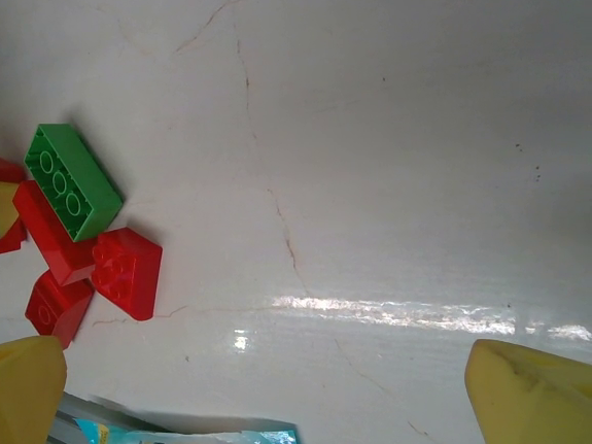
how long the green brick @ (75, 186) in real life about 0.069 m
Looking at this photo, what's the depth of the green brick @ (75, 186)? about 0.229 m
